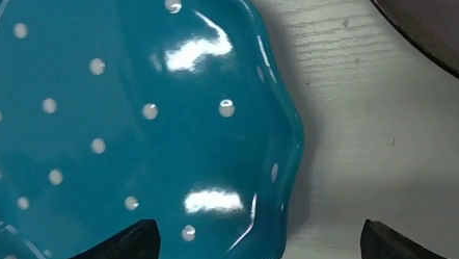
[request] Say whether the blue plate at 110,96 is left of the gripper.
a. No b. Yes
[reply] b.
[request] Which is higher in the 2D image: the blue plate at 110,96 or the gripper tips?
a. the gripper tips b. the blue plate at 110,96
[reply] b.
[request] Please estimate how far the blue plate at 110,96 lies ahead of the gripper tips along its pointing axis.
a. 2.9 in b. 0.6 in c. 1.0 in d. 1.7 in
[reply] a.
